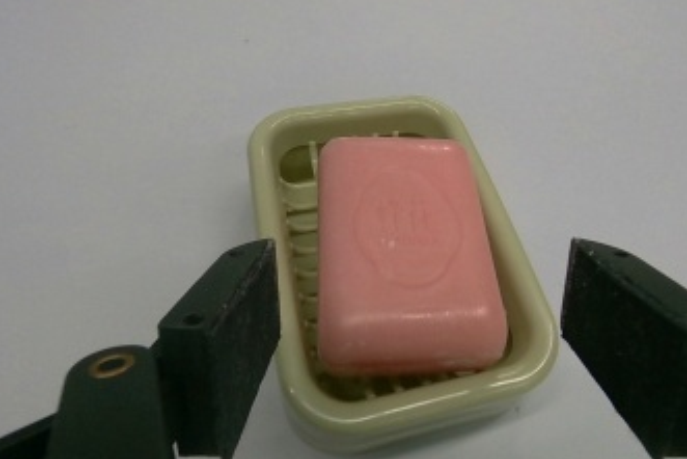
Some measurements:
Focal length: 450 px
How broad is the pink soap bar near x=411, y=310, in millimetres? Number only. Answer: 51
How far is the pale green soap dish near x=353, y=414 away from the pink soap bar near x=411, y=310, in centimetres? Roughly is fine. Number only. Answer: 3
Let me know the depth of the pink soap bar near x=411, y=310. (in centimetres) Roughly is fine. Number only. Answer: 12
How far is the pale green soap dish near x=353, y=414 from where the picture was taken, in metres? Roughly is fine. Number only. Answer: 0.12
